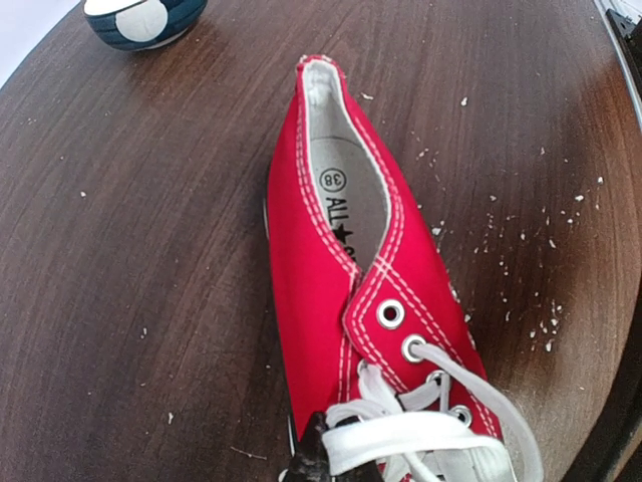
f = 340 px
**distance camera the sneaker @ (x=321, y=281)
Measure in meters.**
about 0.11 meters

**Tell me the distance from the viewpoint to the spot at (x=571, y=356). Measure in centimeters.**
about 15 centimeters

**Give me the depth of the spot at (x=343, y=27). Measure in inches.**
about 9 inches

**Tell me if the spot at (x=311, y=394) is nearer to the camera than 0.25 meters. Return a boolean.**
true

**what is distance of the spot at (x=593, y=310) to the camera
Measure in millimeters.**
about 158 millimeters

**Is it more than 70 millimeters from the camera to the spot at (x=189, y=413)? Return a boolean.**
true

